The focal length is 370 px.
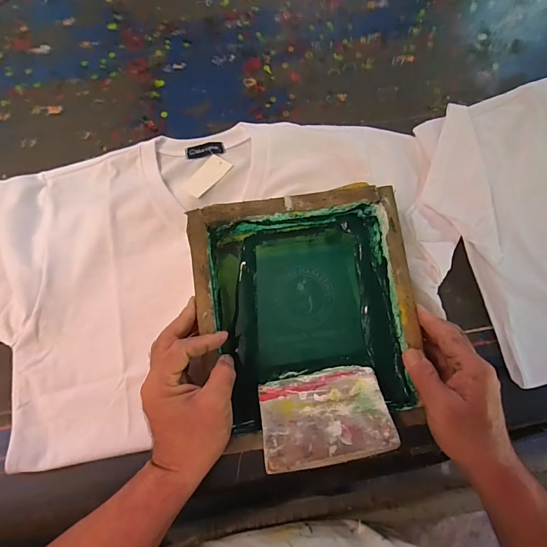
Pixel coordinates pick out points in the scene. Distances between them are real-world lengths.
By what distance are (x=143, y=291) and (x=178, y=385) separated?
16.0 cm

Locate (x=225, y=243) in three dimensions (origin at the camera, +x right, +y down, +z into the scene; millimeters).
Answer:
(-59, -37, 458)

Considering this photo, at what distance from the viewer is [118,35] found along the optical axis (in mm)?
584

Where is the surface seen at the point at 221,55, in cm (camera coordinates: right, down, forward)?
(-7.9, -33.2, 56.8)

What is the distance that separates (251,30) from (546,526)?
697mm

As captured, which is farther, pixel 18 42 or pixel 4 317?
pixel 18 42

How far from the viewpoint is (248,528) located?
371 mm

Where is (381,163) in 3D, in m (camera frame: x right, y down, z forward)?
(0.146, -0.148, 0.506)

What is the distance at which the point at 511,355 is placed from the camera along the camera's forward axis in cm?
43.8

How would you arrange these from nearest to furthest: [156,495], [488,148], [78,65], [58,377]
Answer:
[156,495], [58,377], [488,148], [78,65]

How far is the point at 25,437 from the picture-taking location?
1.365 feet

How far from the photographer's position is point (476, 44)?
573 millimetres

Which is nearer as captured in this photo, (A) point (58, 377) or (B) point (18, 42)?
(A) point (58, 377)

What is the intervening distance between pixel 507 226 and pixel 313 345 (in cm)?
29.4

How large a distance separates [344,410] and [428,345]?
0.430 ft

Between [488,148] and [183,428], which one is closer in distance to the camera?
[183,428]

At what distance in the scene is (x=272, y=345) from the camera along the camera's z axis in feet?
1.43

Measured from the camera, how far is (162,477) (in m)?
0.33

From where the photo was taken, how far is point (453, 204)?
0.48 metres

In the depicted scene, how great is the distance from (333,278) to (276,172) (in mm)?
171

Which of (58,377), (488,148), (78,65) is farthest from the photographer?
(78,65)

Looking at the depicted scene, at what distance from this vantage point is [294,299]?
44.7cm

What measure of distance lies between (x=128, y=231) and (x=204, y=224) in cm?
12.0
